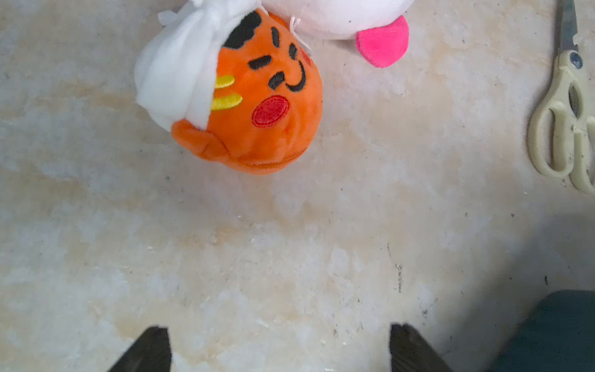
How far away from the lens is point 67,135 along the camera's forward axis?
0.578ft

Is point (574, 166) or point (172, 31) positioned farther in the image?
point (574, 166)

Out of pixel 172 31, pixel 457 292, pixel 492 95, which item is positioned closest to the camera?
pixel 172 31

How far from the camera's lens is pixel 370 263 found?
225mm

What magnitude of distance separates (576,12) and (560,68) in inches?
3.45

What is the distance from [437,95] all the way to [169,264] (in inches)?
8.68

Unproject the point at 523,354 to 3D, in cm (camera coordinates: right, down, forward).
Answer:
(14.1, 9.8, 23.0)

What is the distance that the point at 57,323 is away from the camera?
0.547 feet

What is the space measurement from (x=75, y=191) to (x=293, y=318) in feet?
0.444

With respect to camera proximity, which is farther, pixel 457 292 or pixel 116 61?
pixel 457 292

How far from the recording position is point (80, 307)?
0.170 metres

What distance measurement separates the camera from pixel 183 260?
18.8 centimetres

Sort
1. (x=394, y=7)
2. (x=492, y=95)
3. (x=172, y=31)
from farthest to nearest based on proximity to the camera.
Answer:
(x=492, y=95) → (x=394, y=7) → (x=172, y=31)

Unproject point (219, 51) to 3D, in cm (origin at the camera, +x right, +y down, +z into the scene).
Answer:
(-3.5, -5.6, 14.6)

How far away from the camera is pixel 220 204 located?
198 mm

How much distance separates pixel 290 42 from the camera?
169mm

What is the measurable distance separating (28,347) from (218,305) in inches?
3.46

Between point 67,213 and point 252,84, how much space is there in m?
0.115

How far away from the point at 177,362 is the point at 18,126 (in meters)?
0.141

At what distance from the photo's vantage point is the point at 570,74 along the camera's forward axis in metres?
0.304

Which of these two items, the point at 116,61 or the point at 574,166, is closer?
the point at 116,61

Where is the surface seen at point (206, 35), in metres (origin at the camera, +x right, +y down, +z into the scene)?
(-0.040, -0.061, 0.141)

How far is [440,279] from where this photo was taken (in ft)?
0.791
